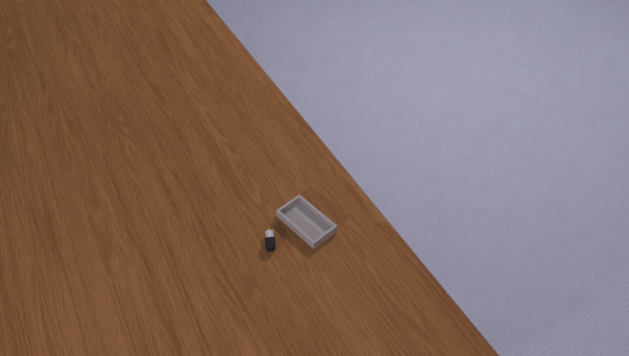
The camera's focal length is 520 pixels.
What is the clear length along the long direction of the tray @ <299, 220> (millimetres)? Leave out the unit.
80
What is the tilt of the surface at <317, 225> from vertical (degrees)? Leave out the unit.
90
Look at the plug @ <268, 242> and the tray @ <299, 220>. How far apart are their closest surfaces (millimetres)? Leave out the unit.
26
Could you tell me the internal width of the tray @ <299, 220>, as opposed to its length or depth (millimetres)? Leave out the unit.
41
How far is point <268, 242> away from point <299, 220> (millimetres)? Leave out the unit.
66
